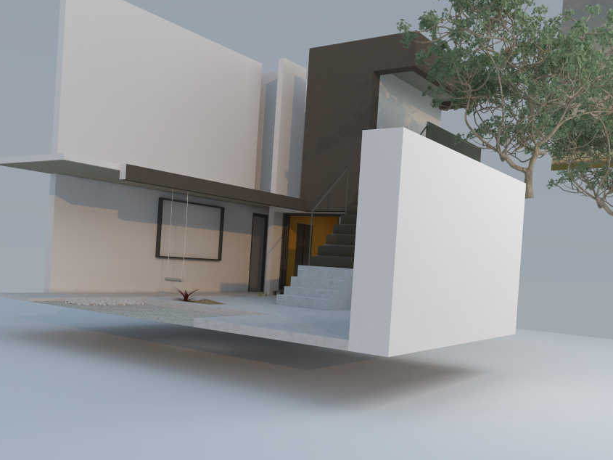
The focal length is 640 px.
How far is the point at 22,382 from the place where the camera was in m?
7.16

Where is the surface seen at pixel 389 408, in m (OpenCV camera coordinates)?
(0.91, 1.97, 6.95)

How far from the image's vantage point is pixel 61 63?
12010 mm

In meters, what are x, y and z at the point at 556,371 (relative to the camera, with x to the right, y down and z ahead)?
(4.19, 2.36, 10.54)

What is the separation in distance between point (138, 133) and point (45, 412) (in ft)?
27.6

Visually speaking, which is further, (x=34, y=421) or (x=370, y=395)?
(x=370, y=395)

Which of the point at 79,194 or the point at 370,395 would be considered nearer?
the point at 370,395

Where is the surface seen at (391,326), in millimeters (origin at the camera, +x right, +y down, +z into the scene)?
(874, 996, 6531)

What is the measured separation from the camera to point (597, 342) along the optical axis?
15.9m

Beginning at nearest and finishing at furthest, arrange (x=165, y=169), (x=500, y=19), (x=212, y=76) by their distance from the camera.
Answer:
(x=500, y=19), (x=165, y=169), (x=212, y=76)

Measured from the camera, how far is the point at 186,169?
14529mm

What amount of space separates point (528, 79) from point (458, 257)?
182 inches

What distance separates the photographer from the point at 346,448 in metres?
5.35

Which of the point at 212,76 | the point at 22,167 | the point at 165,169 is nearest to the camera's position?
the point at 22,167

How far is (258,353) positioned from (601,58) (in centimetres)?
722

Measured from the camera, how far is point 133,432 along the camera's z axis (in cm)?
546

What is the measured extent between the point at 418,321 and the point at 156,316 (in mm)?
3975

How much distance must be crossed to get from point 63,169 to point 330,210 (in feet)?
19.0

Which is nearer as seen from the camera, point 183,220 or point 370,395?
point 370,395

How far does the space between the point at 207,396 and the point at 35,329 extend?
6.07m

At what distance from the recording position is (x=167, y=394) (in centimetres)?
701

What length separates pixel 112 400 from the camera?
655 cm

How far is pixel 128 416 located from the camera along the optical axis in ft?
19.6
